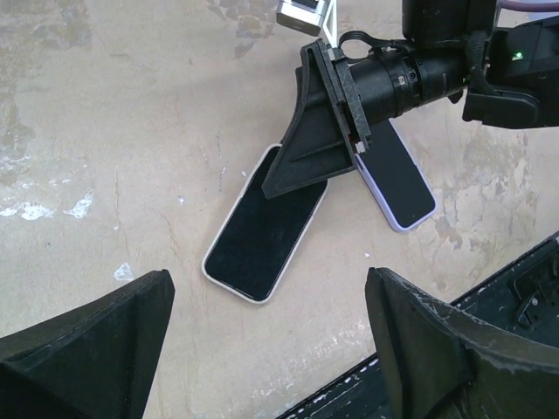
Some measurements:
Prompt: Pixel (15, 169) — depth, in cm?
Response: ~32.6 cm.

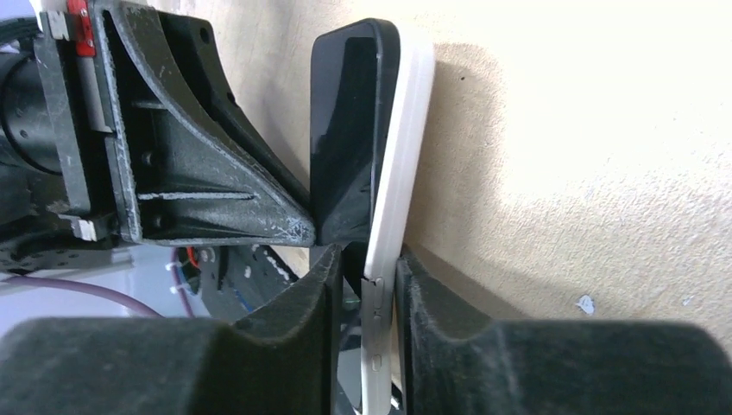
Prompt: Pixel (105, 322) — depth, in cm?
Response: ~3.5 cm.

